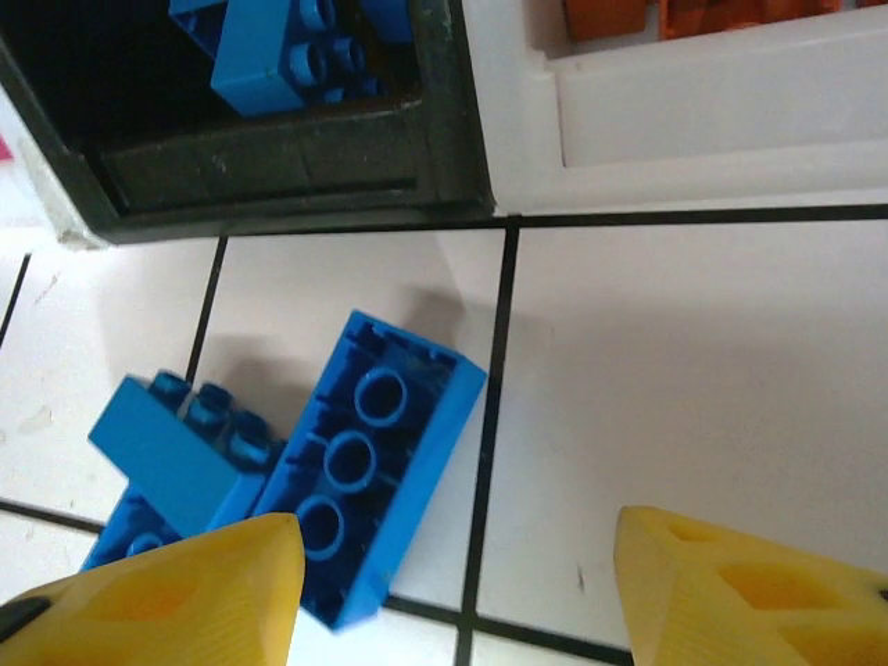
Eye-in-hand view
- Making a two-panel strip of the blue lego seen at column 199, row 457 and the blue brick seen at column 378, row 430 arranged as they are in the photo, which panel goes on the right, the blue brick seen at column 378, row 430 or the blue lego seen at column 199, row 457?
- The blue brick
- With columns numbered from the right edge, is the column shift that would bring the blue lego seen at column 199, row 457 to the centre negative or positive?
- Negative
